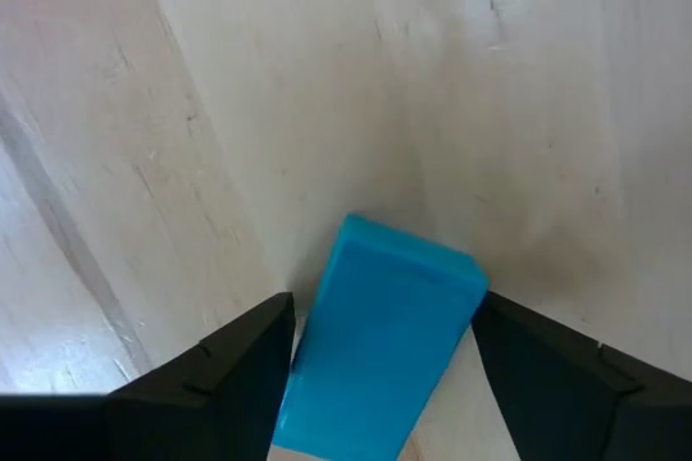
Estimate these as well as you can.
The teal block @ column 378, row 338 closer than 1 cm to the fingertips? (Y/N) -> N
